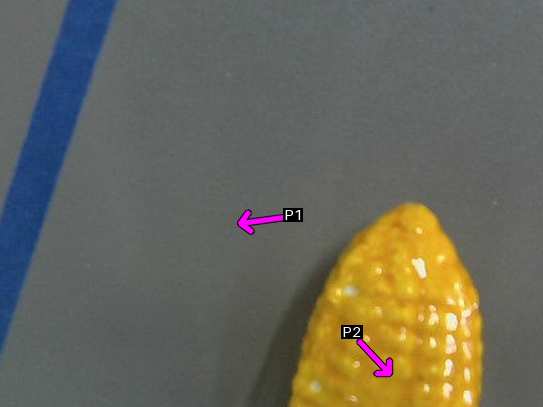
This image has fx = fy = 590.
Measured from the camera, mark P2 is 11.5 cm away.
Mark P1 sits 14.2 cm from the camera.
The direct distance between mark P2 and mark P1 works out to 5.0 cm.
